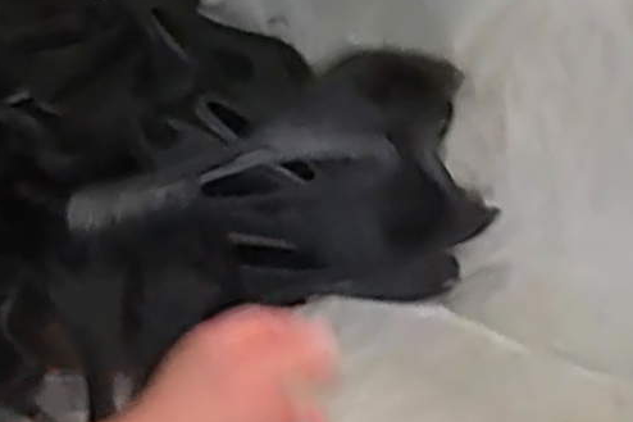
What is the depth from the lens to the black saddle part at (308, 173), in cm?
66.0
